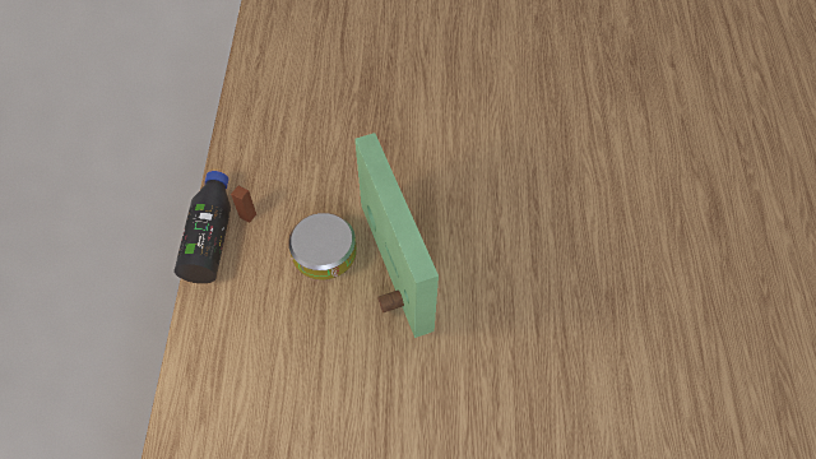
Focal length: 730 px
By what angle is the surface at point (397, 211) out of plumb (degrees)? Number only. 90
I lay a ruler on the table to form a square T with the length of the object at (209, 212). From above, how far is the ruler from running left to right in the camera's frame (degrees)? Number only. 3
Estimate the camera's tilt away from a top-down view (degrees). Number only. 31
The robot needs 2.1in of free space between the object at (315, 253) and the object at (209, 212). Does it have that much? yes
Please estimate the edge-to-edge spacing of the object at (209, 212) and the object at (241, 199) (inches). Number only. 0.3
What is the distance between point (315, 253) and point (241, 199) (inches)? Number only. 4.7
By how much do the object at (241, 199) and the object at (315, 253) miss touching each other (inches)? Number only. 2.7
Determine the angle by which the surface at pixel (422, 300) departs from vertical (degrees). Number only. 0
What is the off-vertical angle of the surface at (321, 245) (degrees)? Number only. 90
